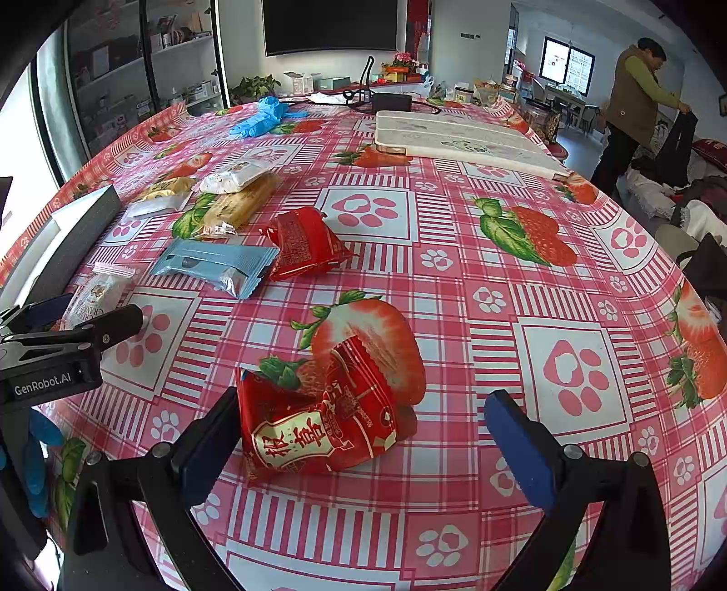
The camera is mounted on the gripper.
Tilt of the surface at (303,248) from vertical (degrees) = 53
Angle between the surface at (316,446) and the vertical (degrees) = 34
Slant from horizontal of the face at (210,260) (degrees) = 8
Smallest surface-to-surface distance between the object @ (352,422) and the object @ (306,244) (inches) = 2
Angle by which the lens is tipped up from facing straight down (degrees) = 40
